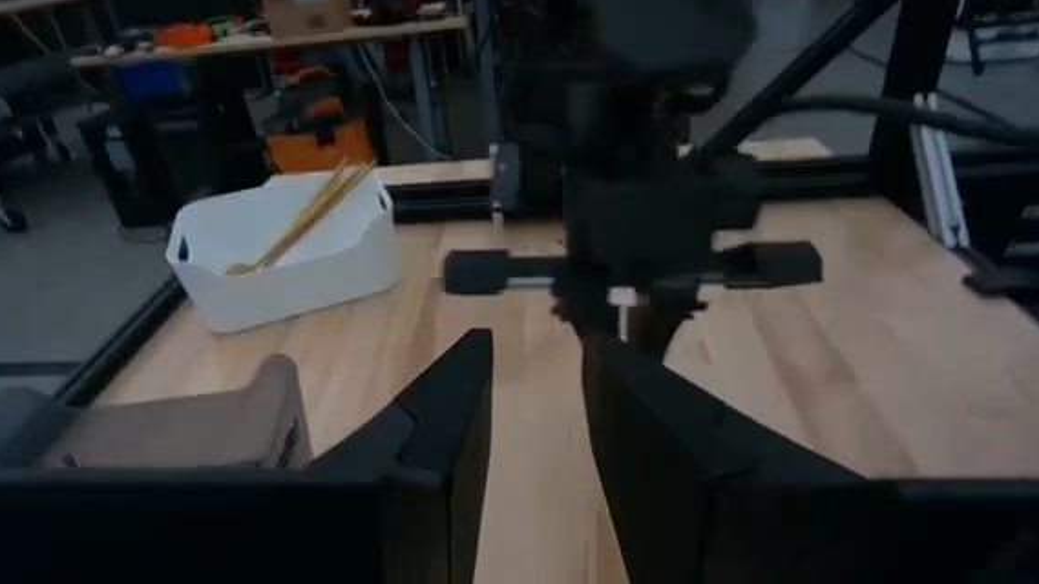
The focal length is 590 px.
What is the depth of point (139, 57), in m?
2.601
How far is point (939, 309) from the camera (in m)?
0.455
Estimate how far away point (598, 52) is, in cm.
22.4
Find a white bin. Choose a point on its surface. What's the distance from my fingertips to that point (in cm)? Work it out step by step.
Where the fingertips would meet: at (547, 364), depth ~ 11.0 cm
White bin: at (336, 267), depth ~ 52.4 cm
Ahead = object depth - fingertip depth = 52.4 - 11.0 = 41.4 cm
Right of the fingertips ~ -14.8 cm
Down from the fingertips ~ -1.3 cm
Distance = sqrt(ahead**2 + right**2 + down**2) = sqrt(41.4**2 + (-14.8)**2 + (-1.3)**2) = 44.0 cm
